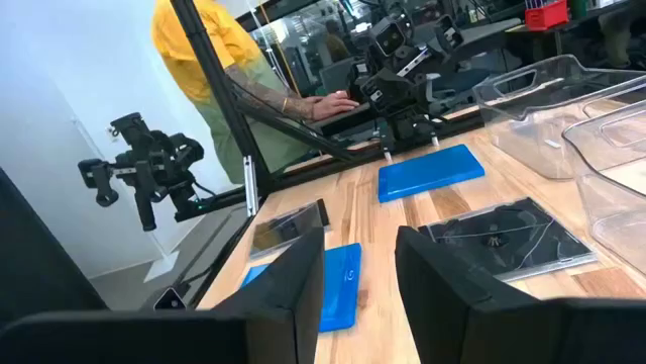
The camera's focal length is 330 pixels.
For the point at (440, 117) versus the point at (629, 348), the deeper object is the point at (440, 117).
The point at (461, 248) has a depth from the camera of 37.7 centimeters.
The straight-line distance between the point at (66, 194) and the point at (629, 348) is 316.0 centimeters.
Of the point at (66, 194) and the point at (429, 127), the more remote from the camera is the point at (66, 194).
